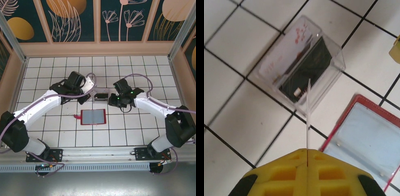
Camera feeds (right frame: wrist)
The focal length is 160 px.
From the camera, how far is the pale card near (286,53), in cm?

21.5 centimetres

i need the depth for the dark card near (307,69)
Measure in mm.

219 millimetres

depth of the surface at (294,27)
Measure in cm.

20.6 centimetres

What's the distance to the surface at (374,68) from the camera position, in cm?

25.5 centimetres

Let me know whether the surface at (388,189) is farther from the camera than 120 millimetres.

Yes

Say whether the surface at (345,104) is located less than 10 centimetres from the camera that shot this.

No

